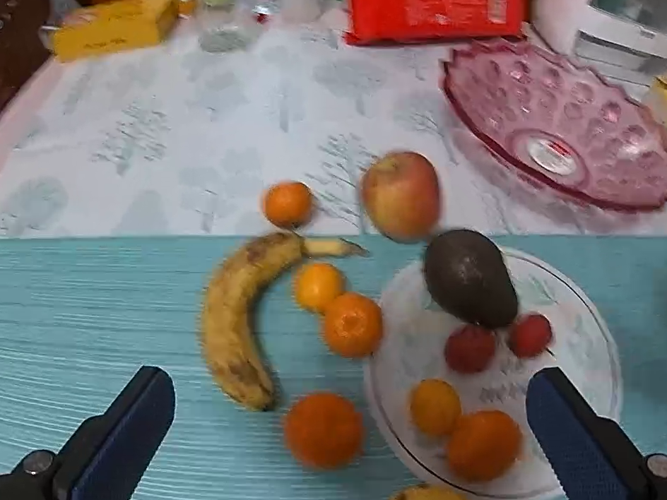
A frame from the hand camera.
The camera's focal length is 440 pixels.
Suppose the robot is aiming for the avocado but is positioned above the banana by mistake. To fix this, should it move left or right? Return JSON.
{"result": "right"}
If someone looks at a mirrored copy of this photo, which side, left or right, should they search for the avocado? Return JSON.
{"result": "left"}
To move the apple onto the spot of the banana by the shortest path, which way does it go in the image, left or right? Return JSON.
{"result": "left"}
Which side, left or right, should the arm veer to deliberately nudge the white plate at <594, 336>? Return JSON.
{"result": "right"}
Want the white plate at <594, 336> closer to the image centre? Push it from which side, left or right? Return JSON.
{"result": "right"}
